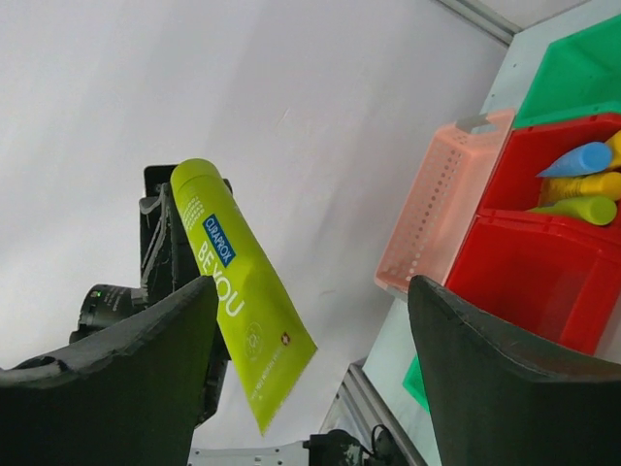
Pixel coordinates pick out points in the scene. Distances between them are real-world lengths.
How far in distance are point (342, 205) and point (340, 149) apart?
0.105m

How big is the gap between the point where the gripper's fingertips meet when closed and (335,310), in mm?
705

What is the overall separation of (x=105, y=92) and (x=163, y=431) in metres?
0.711

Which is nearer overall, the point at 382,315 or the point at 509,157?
the point at 509,157

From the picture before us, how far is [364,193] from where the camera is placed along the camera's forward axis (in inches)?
32.03

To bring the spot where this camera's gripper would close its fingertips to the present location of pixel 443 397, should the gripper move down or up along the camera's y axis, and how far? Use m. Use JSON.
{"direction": "down", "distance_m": 0.025}

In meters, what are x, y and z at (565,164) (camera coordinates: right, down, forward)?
(0.267, -0.072, 0.433)

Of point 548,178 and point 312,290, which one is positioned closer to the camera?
point 548,178

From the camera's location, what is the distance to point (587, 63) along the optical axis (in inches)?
20.32

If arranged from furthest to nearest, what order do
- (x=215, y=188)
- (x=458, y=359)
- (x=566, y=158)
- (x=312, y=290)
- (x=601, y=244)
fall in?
(x=312, y=290), (x=566, y=158), (x=601, y=244), (x=215, y=188), (x=458, y=359)

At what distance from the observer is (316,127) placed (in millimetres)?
773

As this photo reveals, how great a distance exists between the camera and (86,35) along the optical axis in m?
0.659

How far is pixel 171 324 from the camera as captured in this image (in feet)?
0.328

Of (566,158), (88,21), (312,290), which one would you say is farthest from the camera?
(312,290)

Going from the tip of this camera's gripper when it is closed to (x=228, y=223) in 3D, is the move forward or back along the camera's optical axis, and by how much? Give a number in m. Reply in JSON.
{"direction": "forward", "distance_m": 0.046}

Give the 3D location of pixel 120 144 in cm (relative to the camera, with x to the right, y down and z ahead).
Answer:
(-31.8, -14.9, 70.0)

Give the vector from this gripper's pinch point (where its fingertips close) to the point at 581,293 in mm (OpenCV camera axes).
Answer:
(256, 40, 240)

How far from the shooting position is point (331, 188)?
798 mm

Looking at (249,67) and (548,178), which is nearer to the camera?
(548,178)

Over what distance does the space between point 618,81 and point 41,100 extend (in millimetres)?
820

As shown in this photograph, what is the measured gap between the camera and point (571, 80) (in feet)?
1.723

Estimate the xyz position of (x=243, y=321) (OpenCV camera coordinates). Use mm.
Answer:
(-27, 35, 165)

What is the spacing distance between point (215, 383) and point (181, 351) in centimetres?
29.1

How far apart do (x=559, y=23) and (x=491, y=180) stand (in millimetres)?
343

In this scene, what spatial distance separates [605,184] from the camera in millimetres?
394

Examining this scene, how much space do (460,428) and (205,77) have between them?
720 millimetres

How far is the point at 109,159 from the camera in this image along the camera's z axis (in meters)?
0.700
